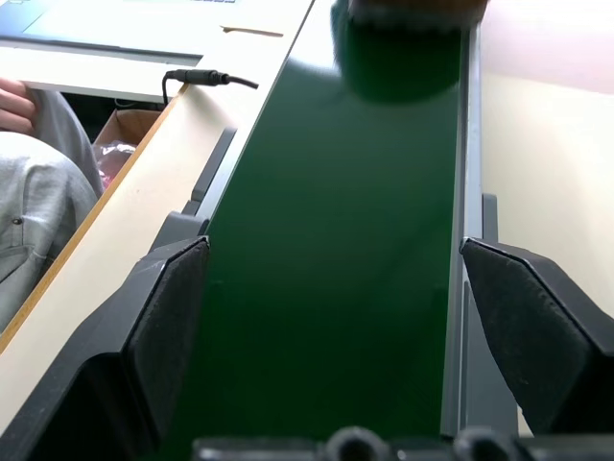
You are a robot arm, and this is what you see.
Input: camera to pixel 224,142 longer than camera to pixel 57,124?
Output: No.
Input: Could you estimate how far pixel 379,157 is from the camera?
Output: 156 mm.
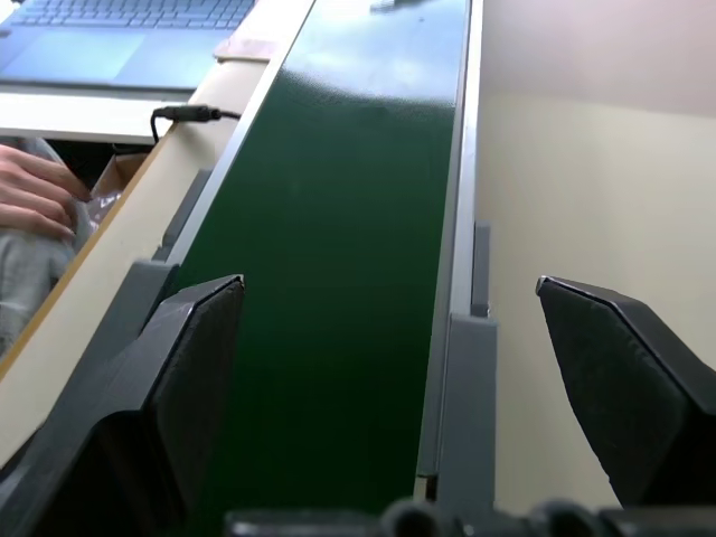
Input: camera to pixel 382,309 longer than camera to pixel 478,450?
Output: Yes.
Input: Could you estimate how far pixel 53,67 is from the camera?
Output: 457 mm.
